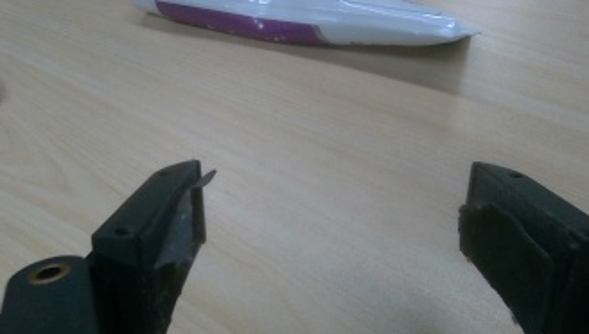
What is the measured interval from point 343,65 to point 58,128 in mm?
152

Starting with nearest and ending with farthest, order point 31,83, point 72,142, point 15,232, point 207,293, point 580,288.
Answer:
point 580,288, point 207,293, point 15,232, point 72,142, point 31,83

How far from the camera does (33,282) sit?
0.061 m

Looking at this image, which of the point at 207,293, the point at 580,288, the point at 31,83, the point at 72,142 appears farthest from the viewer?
the point at 31,83

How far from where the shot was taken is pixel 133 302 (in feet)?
0.219

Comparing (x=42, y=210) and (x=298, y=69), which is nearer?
(x=42, y=210)

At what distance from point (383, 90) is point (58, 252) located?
6.30 inches

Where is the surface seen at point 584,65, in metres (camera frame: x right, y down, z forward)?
(0.137, -0.048, 0.181)

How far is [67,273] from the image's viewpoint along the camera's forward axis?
6.3cm

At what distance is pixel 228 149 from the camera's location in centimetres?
18.0

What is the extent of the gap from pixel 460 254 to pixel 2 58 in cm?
28.1

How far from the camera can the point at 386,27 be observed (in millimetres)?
179

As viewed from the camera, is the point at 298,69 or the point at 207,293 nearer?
the point at 207,293

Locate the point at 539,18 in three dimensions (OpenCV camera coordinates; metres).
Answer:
(0.130, -0.078, 0.202)

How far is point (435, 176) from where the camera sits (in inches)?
6.26

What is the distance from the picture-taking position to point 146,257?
0.066m

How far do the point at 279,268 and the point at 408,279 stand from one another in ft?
0.153

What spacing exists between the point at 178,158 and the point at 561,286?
0.504ft

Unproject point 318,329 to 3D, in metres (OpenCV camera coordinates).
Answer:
(0.008, 0.055, 0.133)

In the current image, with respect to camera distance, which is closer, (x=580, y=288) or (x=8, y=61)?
(x=580, y=288)

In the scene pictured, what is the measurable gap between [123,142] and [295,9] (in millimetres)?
109

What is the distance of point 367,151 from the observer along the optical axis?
6.70 inches

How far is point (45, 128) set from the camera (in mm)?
203
